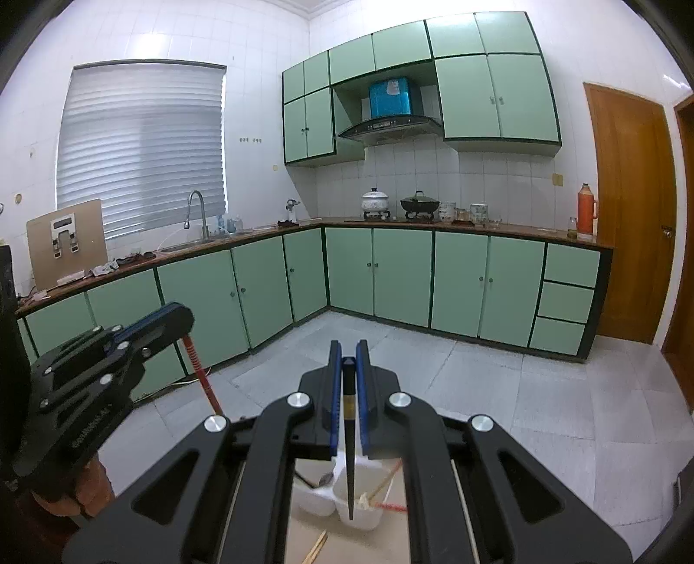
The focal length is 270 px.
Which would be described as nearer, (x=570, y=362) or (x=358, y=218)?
(x=570, y=362)

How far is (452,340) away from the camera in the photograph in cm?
173.2

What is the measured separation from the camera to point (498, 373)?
4.317 ft

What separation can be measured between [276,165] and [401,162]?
45.20 inches

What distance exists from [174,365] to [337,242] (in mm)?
1496

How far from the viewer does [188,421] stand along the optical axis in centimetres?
104.9

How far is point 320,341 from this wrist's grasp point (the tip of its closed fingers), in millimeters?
1780

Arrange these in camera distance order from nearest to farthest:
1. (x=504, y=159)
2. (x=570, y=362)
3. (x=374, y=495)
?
1. (x=374, y=495)
2. (x=570, y=362)
3. (x=504, y=159)

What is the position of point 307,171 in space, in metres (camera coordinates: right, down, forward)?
(-0.430, -1.169, 2.579)

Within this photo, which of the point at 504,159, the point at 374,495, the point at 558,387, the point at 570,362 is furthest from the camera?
the point at 504,159

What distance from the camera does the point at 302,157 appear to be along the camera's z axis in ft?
7.176

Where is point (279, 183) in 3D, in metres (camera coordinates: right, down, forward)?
(-0.653, -0.951, 2.335)

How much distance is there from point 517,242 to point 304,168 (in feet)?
6.948

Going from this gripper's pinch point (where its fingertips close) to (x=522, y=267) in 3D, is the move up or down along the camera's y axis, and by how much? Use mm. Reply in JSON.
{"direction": "up", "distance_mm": 135}

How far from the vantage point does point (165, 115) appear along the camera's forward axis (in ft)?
4.355

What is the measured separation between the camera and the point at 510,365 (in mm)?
1361

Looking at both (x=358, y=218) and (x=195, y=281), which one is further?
(x=358, y=218)

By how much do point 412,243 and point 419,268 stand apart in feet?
0.575

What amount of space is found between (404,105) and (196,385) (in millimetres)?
2397

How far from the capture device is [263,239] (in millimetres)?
1677

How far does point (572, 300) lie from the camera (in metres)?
1.153

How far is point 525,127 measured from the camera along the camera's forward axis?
1112mm

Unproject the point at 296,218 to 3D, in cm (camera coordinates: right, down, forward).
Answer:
(-51.3, -63.9, 253.2)

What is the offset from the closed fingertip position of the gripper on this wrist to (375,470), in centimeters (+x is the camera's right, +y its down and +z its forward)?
(3.6, 21.8, 16.7)

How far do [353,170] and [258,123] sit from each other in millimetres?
1020

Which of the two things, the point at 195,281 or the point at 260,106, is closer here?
the point at 195,281

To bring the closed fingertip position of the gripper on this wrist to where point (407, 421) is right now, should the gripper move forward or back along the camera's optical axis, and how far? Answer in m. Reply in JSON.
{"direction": "back", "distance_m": 0.059}
